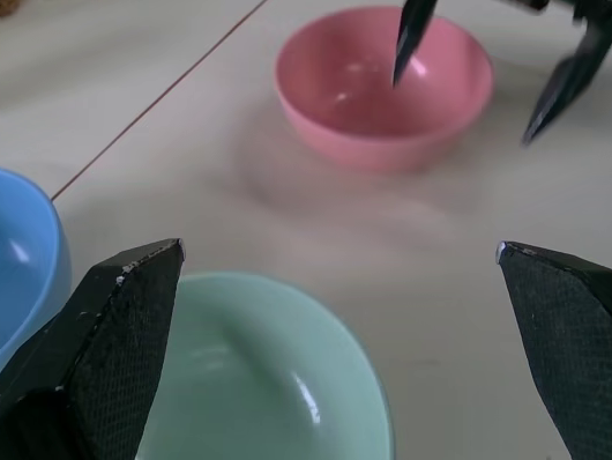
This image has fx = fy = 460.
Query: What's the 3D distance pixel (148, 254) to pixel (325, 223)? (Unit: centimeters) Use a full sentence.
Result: distance from pixel (148, 254) to pixel (325, 223) is roughly 18.1 centimetres
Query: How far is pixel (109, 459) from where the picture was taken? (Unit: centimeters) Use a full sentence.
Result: The camera depth at pixel (109, 459) is 6.5 centimetres.
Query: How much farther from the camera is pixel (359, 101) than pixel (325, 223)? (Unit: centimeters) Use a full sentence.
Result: The distance from the camera to pixel (359, 101) exceeds that to pixel (325, 223) by 4.8 centimetres.
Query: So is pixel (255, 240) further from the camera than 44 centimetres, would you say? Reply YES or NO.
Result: NO
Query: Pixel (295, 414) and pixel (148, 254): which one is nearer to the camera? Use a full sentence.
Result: Of the two, pixel (295, 414) and pixel (148, 254), the one nearest the camera is pixel (148, 254).
